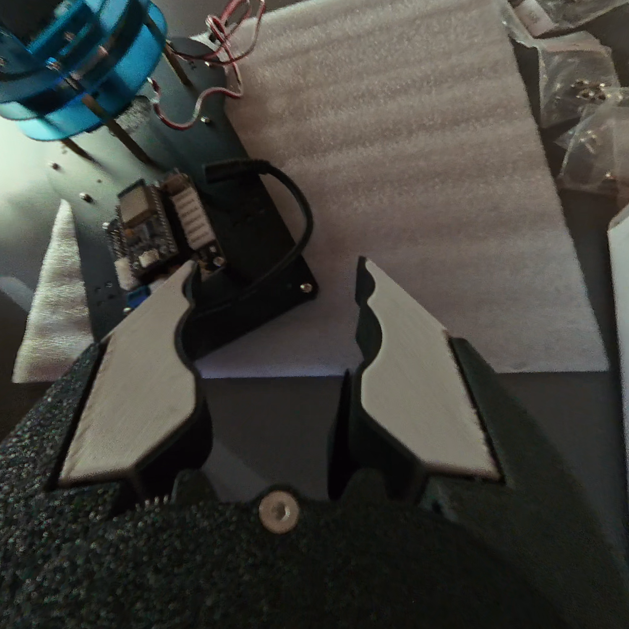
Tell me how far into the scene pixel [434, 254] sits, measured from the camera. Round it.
7 inches
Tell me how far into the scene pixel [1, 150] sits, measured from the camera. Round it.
11 inches
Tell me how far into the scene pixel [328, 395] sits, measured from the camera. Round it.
7 inches
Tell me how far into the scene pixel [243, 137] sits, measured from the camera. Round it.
9 inches
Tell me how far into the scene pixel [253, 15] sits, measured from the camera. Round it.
10 inches
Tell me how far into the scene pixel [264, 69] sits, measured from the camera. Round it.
9 inches
